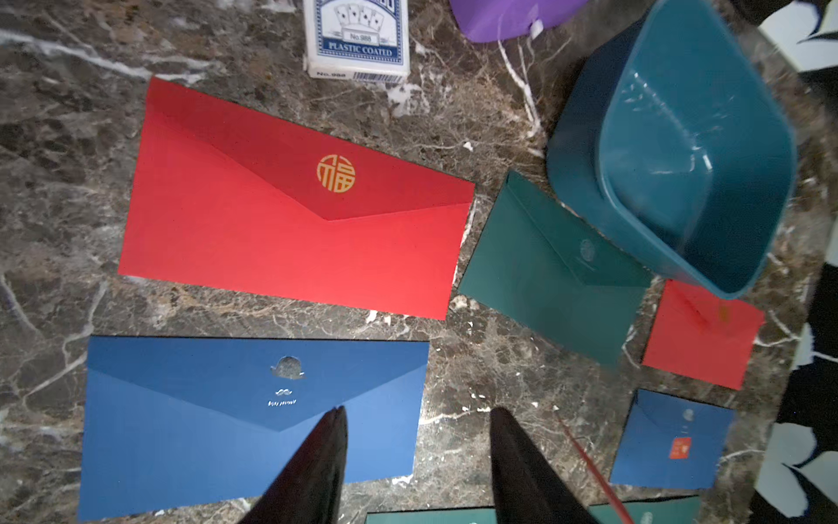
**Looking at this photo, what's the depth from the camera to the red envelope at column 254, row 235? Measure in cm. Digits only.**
19.7

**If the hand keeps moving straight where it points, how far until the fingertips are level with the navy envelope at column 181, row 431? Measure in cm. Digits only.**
6.2

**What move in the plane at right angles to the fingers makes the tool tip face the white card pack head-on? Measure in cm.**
3.5 to the left, 11.7 up

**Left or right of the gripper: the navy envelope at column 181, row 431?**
left

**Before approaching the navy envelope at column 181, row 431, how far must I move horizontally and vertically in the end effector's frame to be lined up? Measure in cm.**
15.2 to the left, 9.7 down

